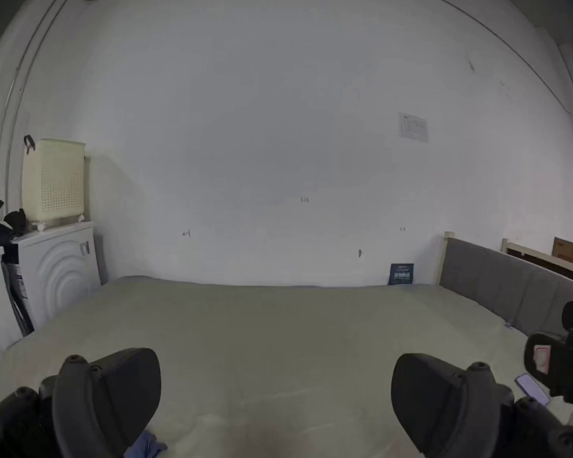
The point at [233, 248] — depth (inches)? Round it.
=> 46 inches
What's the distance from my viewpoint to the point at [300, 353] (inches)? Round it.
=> 23 inches
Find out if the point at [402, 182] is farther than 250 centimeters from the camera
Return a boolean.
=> false
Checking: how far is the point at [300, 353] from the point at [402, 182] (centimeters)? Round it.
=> 108 centimeters
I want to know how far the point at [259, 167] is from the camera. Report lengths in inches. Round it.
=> 45 inches
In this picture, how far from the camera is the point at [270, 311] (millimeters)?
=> 859 millimeters
